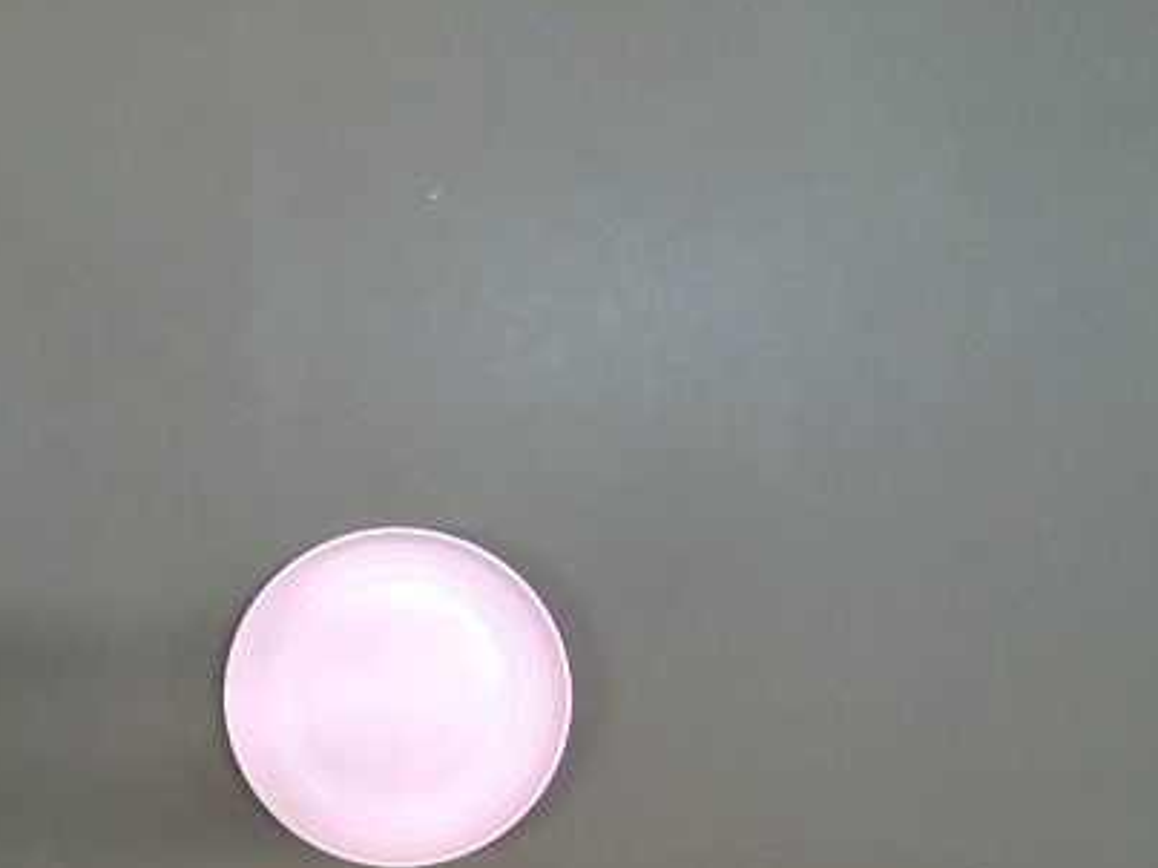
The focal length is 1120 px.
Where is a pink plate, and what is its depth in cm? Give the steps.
Location: (397, 696)
Endpoints: (222, 698), (573, 698)
Apparent size = 573 - 222 = 351 px
Actual size ~ 20.1 cm
Distance = focal length * actual size / apparent size = 1120 * 20.1 / 351 = 64.1 cm
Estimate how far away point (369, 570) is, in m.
0.639
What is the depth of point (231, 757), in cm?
66.4
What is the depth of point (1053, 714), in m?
0.660
